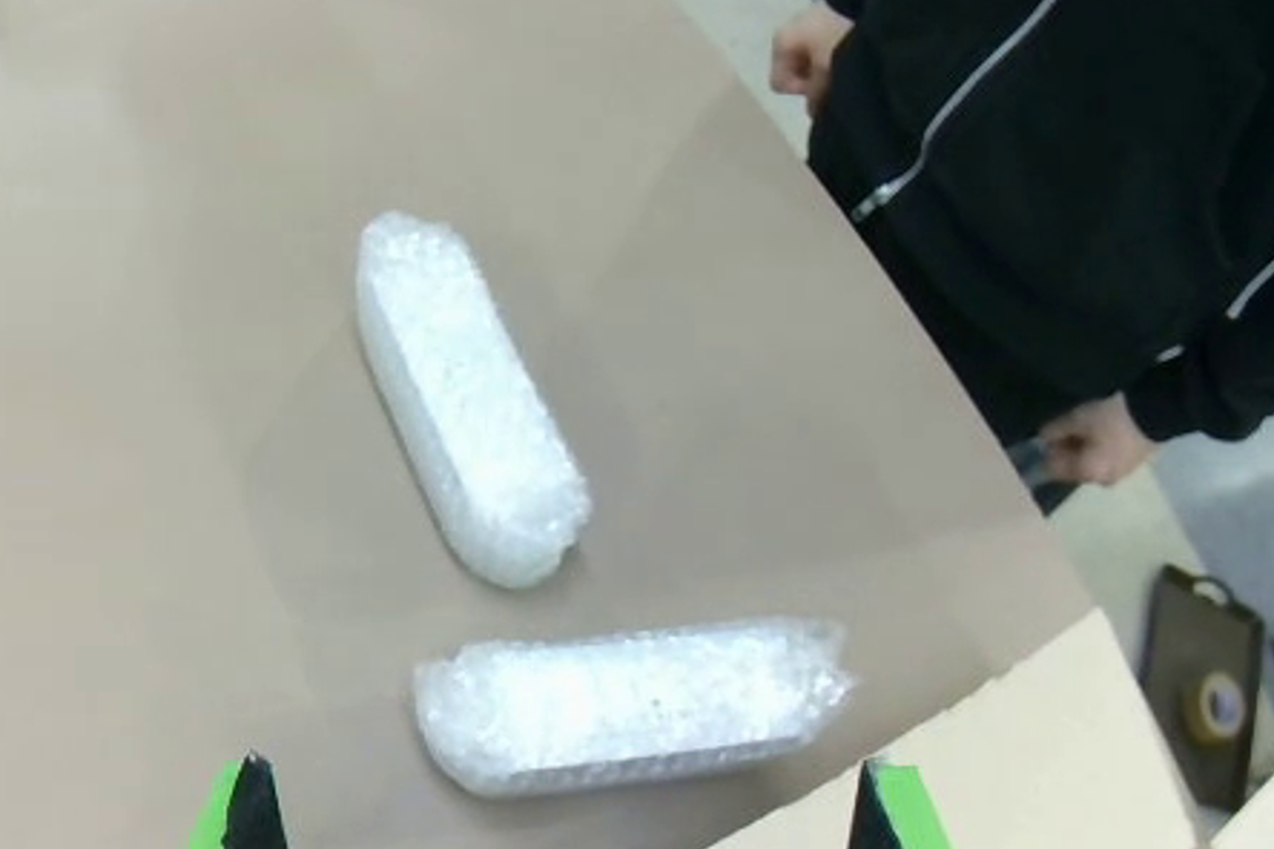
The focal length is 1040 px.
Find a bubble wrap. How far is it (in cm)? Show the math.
Location: (483, 440)
Edges: (373, 226), (548, 575)
Apparent size = √((548 - 373)² + (575 - 226)²) = 390 px
Physical size ≈ 17.8 cm
Depth = focal length · physical size / apparent size = 1040 · 17.8 / 390 = 47.5 cm
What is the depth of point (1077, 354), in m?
0.595
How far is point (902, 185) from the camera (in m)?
0.625
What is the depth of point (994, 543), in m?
0.530
